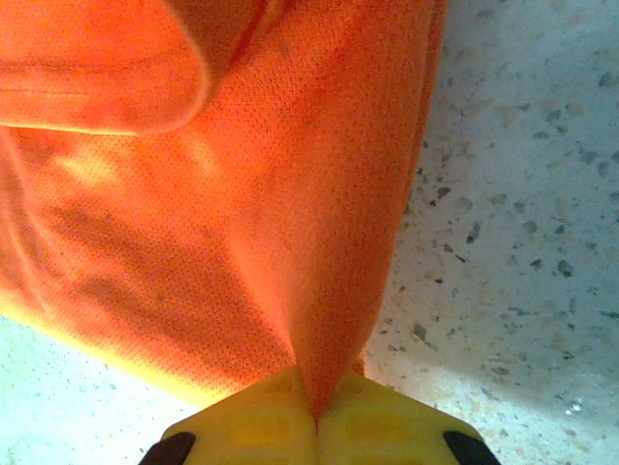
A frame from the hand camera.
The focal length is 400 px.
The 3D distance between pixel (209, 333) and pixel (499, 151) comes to 8.8cm.
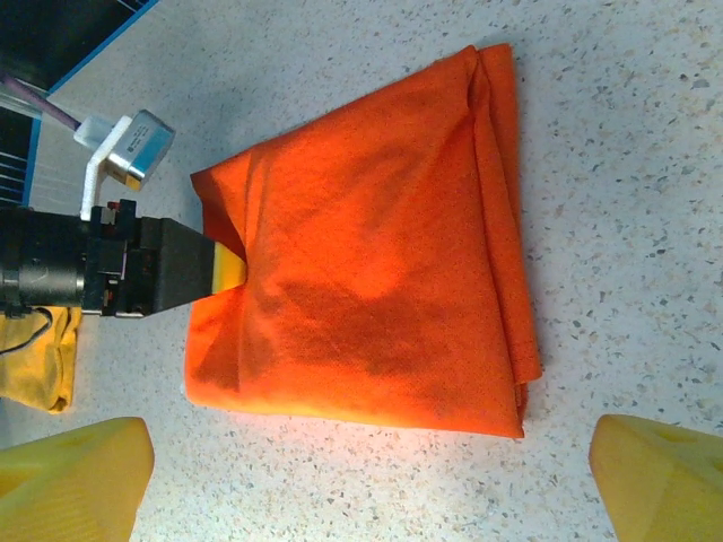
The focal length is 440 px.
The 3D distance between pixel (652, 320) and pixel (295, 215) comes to 18.8cm.
